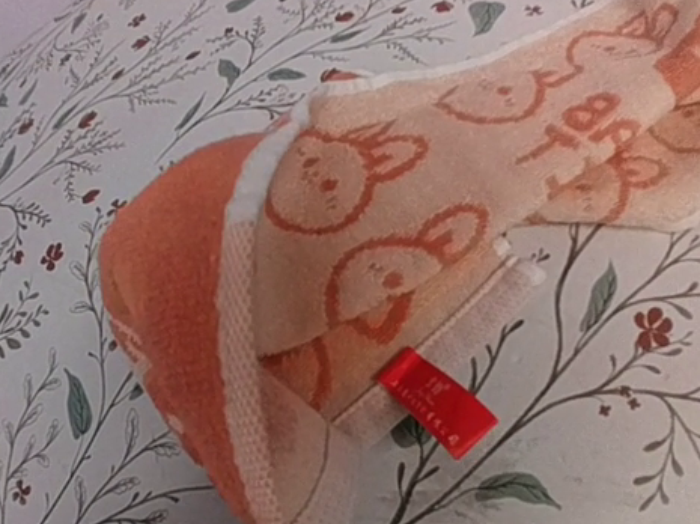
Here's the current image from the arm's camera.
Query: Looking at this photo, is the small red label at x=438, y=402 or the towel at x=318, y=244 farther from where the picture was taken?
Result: the towel
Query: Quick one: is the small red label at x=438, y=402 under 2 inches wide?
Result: yes
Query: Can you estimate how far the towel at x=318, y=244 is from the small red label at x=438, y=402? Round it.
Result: approx. 3 inches
